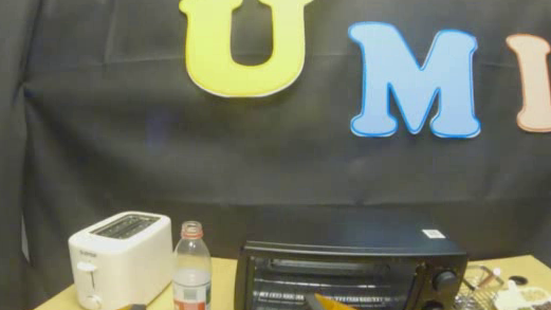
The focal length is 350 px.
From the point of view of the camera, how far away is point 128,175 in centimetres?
85.1

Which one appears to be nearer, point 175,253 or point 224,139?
point 175,253

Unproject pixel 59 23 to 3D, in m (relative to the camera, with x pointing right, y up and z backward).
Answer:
(-0.655, 0.480, -0.828)

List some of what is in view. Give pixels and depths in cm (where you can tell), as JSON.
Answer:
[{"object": "wire holder", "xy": [471, 302]}, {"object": "electric oven", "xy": [350, 275], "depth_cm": 63.4}, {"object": "bottle", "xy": [191, 280], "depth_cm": 47.6}, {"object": "white toaster", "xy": [120, 259], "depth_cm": 50.1}, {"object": "divided plate", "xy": [528, 307]}]

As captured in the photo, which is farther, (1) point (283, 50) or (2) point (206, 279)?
(1) point (283, 50)

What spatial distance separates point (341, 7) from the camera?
80.4 centimetres

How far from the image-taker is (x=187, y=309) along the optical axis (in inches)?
19.02

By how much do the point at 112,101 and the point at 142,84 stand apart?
102 mm

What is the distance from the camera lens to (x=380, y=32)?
2.615ft

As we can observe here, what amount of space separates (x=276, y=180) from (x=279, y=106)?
0.674ft

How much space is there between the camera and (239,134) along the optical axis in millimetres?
828

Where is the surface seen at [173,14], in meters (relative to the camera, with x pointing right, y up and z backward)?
(-0.262, 0.441, -0.822)

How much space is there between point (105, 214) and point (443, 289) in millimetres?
867

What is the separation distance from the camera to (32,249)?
858 mm

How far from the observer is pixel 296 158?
2.705 ft

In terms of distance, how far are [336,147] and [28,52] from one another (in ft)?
3.178

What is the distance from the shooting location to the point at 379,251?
0.463 meters
